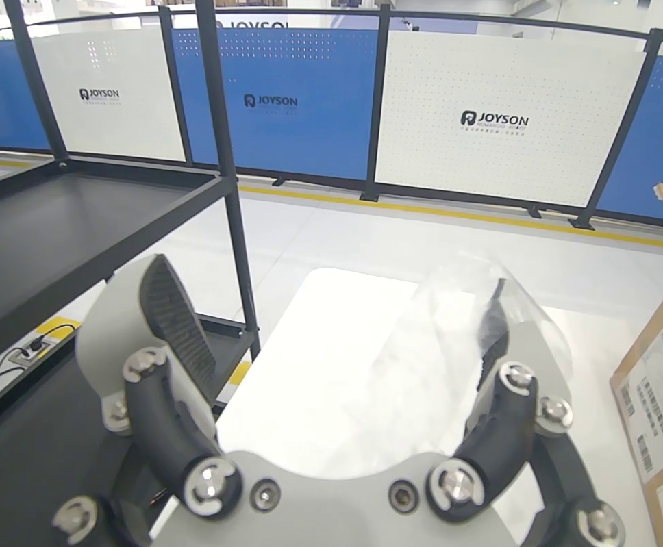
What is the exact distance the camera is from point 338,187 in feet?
8.041

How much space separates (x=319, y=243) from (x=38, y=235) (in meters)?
1.496

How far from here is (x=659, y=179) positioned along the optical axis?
1.935m

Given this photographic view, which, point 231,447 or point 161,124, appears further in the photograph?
point 161,124

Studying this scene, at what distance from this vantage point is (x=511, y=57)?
1.804 m

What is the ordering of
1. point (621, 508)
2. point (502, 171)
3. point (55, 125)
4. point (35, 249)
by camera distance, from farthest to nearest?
point (502, 171), point (55, 125), point (35, 249), point (621, 508)

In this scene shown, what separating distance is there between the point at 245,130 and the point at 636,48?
245.6 cm

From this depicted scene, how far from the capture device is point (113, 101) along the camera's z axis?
2.438 meters

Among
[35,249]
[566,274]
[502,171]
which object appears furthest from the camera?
[502,171]

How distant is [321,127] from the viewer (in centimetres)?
225.2

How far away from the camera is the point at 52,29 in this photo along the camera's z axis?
7.562 ft

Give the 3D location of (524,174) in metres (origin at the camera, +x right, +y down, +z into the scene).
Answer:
(1.289, -0.660, 2.138)

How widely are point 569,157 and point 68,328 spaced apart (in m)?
2.854

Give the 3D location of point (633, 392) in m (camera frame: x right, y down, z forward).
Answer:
(0.285, 0.113, 0.292)

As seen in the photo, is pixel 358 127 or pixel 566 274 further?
pixel 358 127

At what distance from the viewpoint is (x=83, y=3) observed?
3.686 meters

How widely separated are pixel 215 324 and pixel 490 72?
6.936 feet

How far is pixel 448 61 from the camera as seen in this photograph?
1.888 meters

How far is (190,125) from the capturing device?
241.8 cm

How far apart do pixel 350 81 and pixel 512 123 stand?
1060 mm

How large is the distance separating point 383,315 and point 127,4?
5.647 meters

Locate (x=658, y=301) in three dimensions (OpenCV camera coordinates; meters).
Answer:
(1.602, 0.140, 1.500)

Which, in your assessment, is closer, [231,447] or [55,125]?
[231,447]
